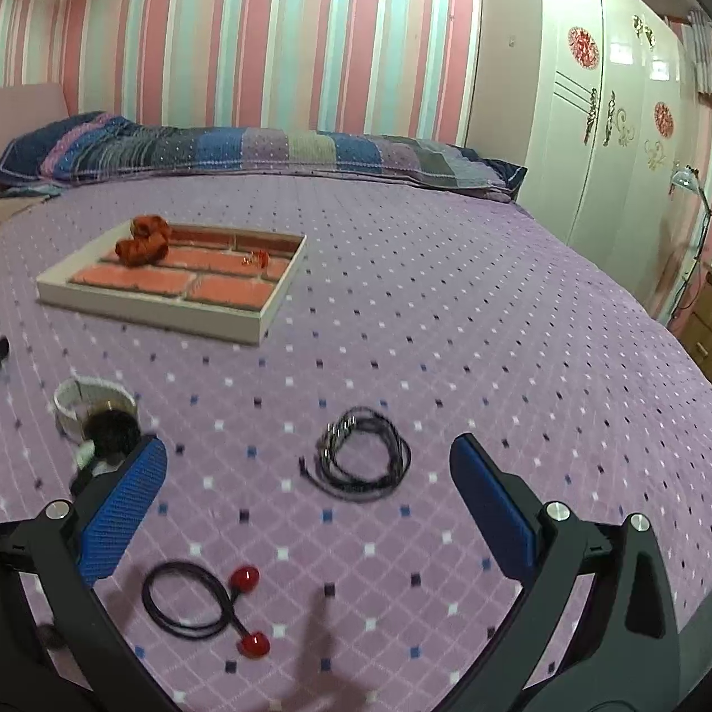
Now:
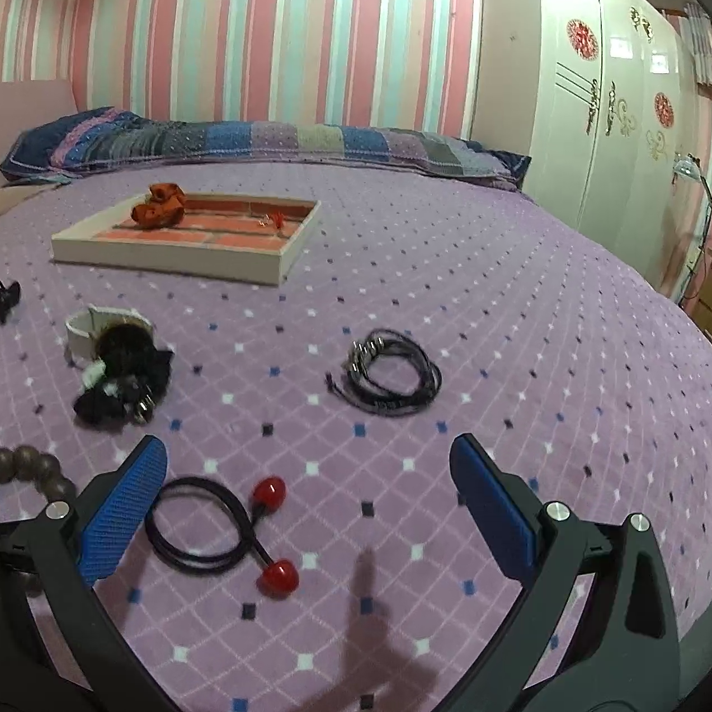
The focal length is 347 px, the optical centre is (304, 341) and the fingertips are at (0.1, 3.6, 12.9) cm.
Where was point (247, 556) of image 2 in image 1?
[228, 626]
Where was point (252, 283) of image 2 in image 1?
[233, 342]
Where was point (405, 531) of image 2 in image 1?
[361, 608]
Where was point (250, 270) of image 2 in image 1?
[231, 330]
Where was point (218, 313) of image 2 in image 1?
[199, 381]
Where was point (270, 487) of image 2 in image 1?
[246, 573]
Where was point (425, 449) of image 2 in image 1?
[387, 533]
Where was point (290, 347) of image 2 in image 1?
[266, 424]
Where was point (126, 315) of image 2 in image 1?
[111, 388]
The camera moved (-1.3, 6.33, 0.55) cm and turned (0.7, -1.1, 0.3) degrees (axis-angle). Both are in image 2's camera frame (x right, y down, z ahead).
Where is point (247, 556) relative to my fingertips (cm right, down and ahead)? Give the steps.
In image 1: (228, 626)
Lens distortion: too large to triangulate
Depth: about 13.5 cm
Right of the camera: about -2.6 cm
Down from the camera: about 9.8 cm
Offset = (right, down, depth) - fingertips = (-2.6, 9.8, 13.5) - (0.1, 3.6, 12.9) = (-2.7, 6.2, 0.6) cm
If I closed now, would that point be between the fingertips? no
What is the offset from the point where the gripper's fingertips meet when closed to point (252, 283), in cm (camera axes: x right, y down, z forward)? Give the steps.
In image 1: (233, 342)
Lens distortion: small
Corrected for the turn = (233, 342) rotated by (-0.7, 1.1, -0.3) degrees = (240, 347)
Parallax in y = 347 - 283 = 64 px
Pixels from centre = 347 - 341 = 6 px
Depth = (focal length * move down - pixels from centre * move ahead) / parallax = (347 * 6.33 - 6 * 0.55) / 64 = (2196.51 - 3.3) / 64 = 2193.21 / 64 = 34.3 cm
Right of the camera = (x - centre x) * depth / focal length = (252 - 304) * 34.3 / 347 = -5.1 cm
Down from the camera = (y - centre y) * depth / focal length = (283 - 341) * 34.3 / 347 = -5.7 cm
Offset = (right, down, depth) - fingertips = (-5.1, -5.7, 34.3) - (0.1, 3.6, 12.9) = (-5.2, -9.3, 21.4) cm
If I closed now, would that point be between the fingertips? no
